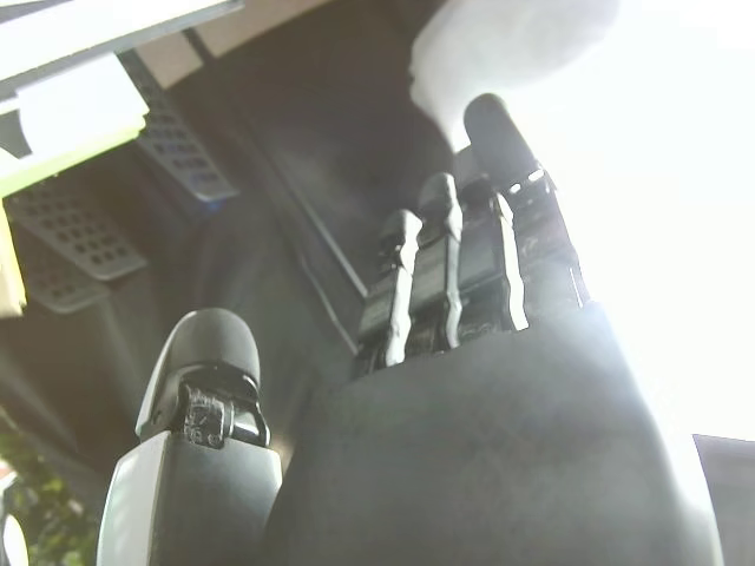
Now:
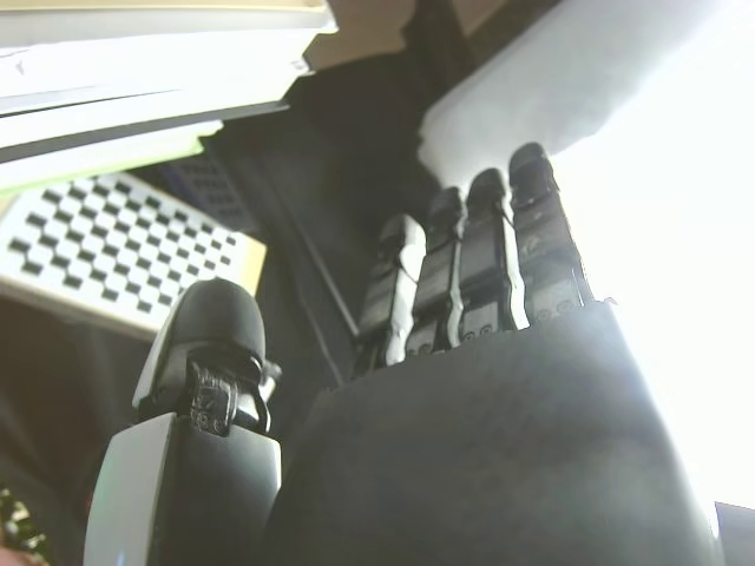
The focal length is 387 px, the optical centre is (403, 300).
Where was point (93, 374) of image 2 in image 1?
[109, 359]
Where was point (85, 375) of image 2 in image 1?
[101, 361]
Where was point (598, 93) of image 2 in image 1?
out of view
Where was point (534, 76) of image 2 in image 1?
out of view
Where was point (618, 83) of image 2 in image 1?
out of view
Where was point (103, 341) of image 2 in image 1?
[113, 326]
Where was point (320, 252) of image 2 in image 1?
[317, 216]
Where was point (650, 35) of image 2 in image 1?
out of view
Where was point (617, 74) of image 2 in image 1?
out of view
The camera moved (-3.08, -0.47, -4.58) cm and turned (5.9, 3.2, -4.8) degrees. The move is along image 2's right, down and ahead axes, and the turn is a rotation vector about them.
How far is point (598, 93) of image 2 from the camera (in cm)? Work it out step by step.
Same point in image 1: out of view, so can't triangulate
Depth by eye ≈ 55.7 cm
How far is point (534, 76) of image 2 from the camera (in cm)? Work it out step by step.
Same point in image 1: out of view, so can't triangulate
Depth by eye ≈ 58.8 cm
